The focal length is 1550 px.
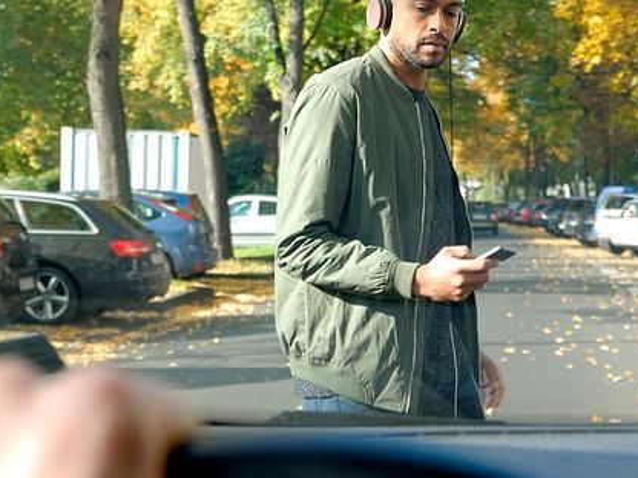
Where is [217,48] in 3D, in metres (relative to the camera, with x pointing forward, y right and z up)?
(36.40, -2.39, 4.48)

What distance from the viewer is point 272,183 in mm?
60037

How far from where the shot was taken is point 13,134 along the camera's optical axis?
115 ft

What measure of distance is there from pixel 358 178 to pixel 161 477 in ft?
10.2

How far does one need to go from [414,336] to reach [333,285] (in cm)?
25

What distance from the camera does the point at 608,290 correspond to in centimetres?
2656

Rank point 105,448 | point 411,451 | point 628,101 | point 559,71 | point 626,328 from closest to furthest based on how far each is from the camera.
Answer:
1. point 105,448
2. point 411,451
3. point 626,328
4. point 559,71
5. point 628,101

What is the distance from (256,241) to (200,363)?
32.3m

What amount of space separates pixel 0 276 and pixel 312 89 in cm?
105

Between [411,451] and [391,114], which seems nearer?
[411,451]

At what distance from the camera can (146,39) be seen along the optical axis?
37.9m

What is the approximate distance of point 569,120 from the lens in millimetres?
50484

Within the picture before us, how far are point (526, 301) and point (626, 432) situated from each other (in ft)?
70.0

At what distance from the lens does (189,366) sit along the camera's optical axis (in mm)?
13345

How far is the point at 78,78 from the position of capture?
117ft

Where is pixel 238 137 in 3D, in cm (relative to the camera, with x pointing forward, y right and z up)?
(5913, -307, 388)

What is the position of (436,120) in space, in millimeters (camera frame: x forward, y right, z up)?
(4127, 312, 316)

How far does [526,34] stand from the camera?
31.8 m

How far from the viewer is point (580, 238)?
54.8m

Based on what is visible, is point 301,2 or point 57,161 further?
point 57,161

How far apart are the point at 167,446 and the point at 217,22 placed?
114ft

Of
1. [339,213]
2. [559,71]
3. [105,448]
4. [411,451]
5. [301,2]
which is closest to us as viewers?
[105,448]

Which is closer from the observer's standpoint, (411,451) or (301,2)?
(411,451)
